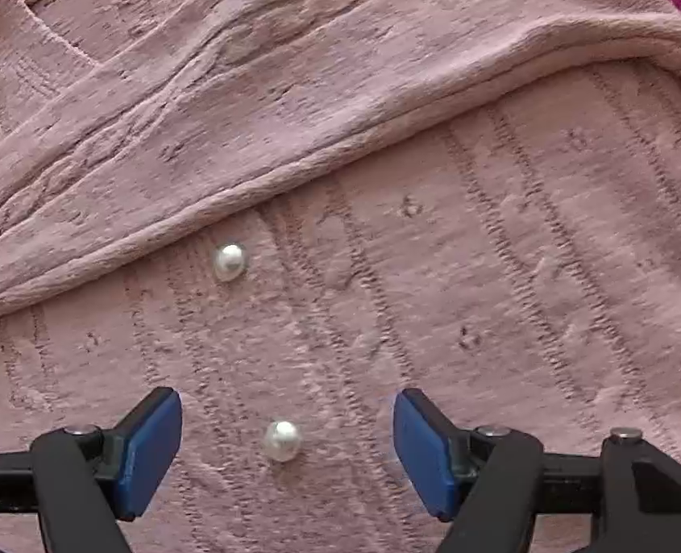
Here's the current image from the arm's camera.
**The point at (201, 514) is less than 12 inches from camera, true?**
yep

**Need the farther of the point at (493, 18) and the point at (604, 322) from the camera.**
the point at (493, 18)

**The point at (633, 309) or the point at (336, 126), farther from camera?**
the point at (336, 126)

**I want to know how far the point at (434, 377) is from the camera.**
about 7.9 inches

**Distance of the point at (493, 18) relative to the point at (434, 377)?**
about 5.9 inches

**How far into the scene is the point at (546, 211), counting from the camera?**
about 8.3 inches

